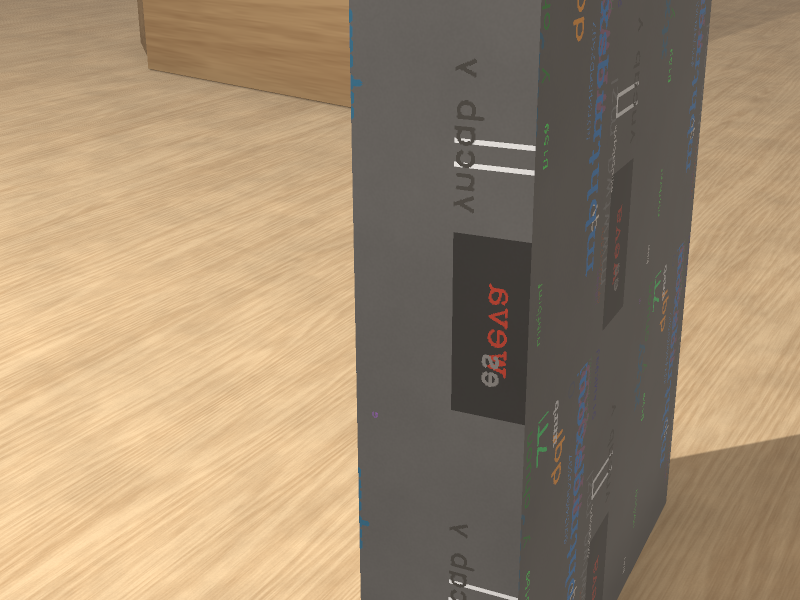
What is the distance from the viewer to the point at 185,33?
5.206ft

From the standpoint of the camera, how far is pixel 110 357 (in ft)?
2.319

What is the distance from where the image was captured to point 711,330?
743 millimetres

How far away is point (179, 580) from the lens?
1.600ft

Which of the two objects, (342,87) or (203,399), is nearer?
(203,399)

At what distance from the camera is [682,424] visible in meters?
0.620

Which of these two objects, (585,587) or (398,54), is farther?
(585,587)

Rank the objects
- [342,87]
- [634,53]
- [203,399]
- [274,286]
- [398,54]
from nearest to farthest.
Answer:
[398,54] → [634,53] → [203,399] → [274,286] → [342,87]

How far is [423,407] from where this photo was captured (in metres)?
0.331

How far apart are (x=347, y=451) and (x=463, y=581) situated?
25.3cm

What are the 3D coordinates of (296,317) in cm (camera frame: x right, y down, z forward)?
(-6.9, 1.2, 76.7)

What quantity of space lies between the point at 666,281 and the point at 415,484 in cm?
17.2

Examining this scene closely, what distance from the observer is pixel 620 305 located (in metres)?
0.398

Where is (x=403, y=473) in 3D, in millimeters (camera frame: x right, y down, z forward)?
(1, 52, 342)

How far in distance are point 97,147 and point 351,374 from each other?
651 millimetres

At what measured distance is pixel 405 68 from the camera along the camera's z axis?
0.978 feet

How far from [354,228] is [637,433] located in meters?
0.189

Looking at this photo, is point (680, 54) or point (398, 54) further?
point (680, 54)

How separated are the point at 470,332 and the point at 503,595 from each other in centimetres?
8.3

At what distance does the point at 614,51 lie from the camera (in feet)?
1.121

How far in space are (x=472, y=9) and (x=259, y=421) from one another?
38.0 cm

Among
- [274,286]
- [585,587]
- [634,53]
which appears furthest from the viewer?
[274,286]

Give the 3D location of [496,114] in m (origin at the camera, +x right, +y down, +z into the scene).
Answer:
(0.025, -0.047, 0.291)
